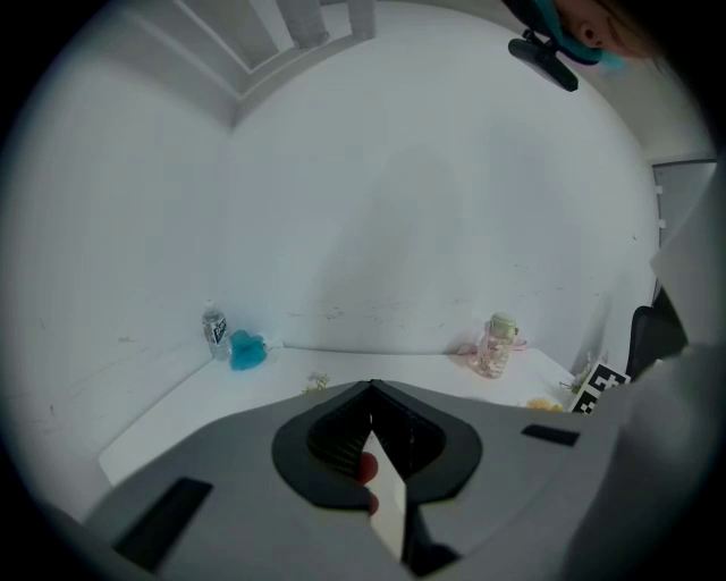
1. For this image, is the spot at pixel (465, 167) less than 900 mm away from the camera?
Yes.
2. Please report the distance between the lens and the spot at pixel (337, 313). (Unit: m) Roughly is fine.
0.53 m.
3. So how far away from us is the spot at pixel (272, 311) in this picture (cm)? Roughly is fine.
54 cm.
